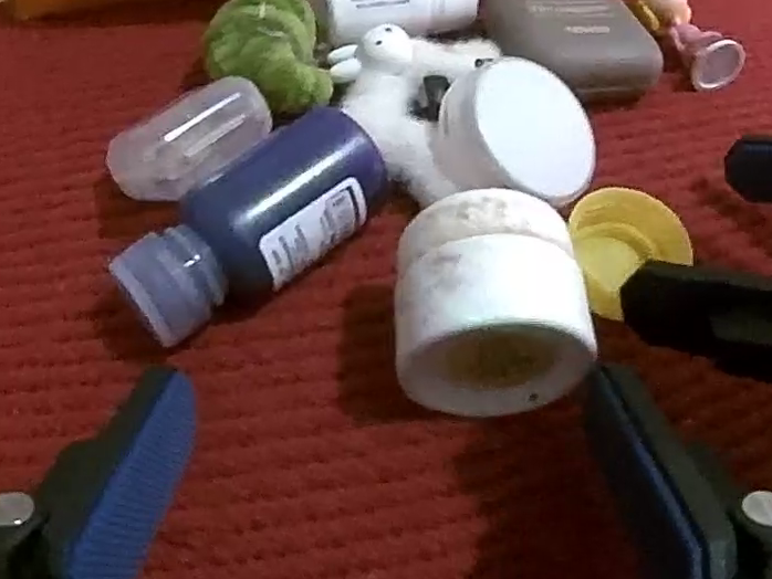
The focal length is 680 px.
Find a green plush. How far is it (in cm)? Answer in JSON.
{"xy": [268, 41], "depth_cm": 17.5}
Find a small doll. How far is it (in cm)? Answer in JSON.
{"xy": [688, 35], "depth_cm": 20.5}
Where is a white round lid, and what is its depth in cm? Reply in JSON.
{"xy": [528, 129], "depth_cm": 16.1}
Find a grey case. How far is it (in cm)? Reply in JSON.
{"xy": [572, 41], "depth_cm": 19.4}
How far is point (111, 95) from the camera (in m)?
0.192
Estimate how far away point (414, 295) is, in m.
0.123
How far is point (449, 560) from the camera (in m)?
0.113
